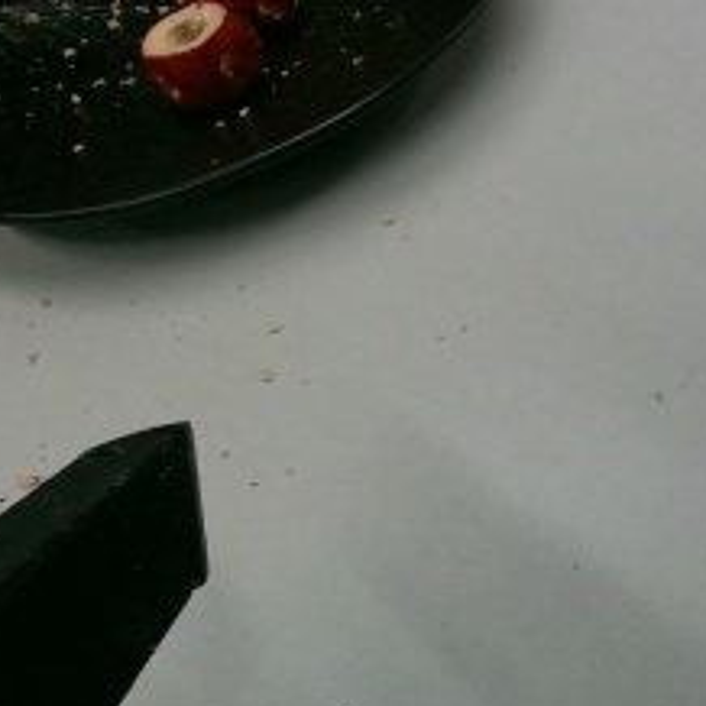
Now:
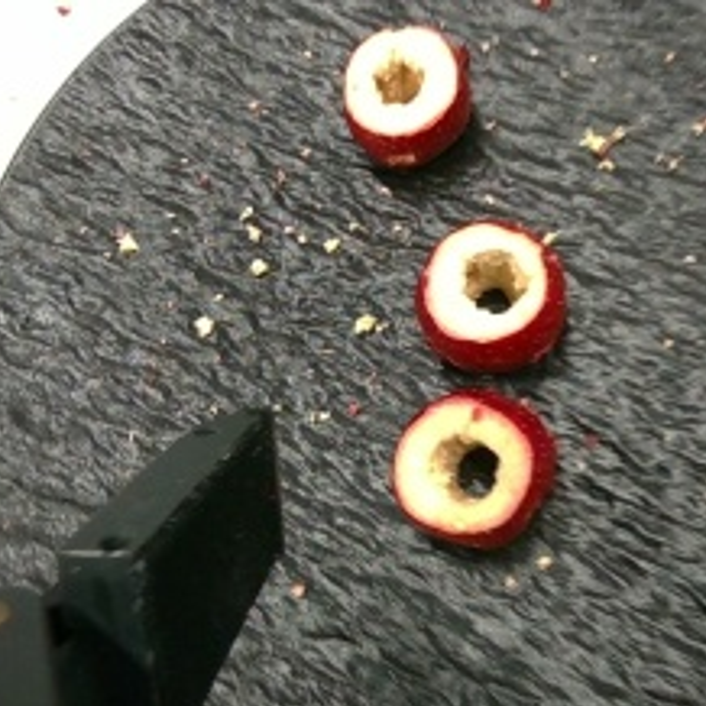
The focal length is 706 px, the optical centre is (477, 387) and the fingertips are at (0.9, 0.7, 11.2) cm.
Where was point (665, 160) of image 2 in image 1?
out of view
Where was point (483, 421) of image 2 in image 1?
[202, 9]
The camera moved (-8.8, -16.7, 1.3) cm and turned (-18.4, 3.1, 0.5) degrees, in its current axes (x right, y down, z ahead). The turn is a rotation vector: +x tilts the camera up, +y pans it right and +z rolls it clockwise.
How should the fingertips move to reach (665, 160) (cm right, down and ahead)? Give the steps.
Match in image 1: out of view, so can't triangulate
Depth ~ 15.6 cm
Right of the camera = (x - centre x) * depth / focal length = (665 - 477) * 15.6 / 706 = 4.2 cm
Down from the camera = (y - centre y) * depth / focal length = (160 - 387) * 15.6 / 706 = -5.0 cm
From the fingertips = (right, down, depth) - fingertips = (4.2, -5.0, 15.6) - (0.9, 0.7, 11.2) = (3.3, -5.7, 4.4) cm
Would closing now pinch that exact spot? no
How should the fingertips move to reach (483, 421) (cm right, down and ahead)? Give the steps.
Match in image 1: (202, 9)
Lens distortion: small
Without the rotation = (202, 9) rotated by (18.4, -3.1, -0.5) degrees = (64, -373)
Shift in y = -373 - 421 = -794 px
Pixels from centre = -373 - 387 = -760 px
Depth = (focal length * move down - pixels from centre * move ahead) / shift = (706 * (-16.7) - (-760) * 1.3) / (-794) = (-11790.2 - (-988)) / (-794) = -10802.2 / (-794) = 13.6 cm
Right of the camera = (x - centre x) * depth / focal length = (483 - 477) * 13.6 / 706 = 0.1 cm
Down from the camera = (y - centre y) * depth / focal length = (421 - 387) * 13.6 / 706 = 0.7 cm
From the fingertips = (right, down, depth) - fingertips = (0.1, 0.7, 13.6) - (0.9, 0.7, 11.2) = (-0.8, 0.0, 2.4) cm
Would closing now pinch that exact spot? no
